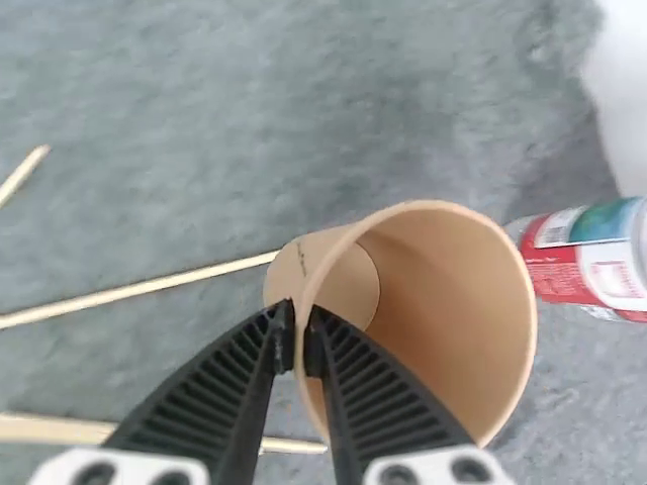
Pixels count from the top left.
**From where this photo was taken, how far away is the spot at column 66, row 196? Answer in a sentence.**
Measured from the camera, the spot at column 66, row 196 is 10.7 inches away.

**Which one is farther, camera-wise: the spot at column 375, row 152 or the spot at column 249, row 329? Answer in a sentence.**
Measured from the camera, the farther of the spot at column 375, row 152 and the spot at column 249, row 329 is the spot at column 375, row 152.

**Camera-wise, the spot at column 222, row 370 or the spot at column 0, row 138, which is closer? Answer in a sentence.**
Of the spot at column 222, row 370 and the spot at column 0, row 138, the lower depth value goes to the spot at column 222, row 370.

**Camera-to-spot at column 544, row 313 range? Answer in a sentence.**
From the lens, the spot at column 544, row 313 is about 13.7 inches away.

**Report the depth value at the spot at column 135, row 249. Answer in a sentence.**
The depth at the spot at column 135, row 249 is 11.0 inches.

**How far do you reckon the spot at column 375, row 152 is from the spot at column 66, row 196? Answer in a sentence.**
The distance separating the spot at column 375, row 152 and the spot at column 66, row 196 is roughly 7.9 inches.

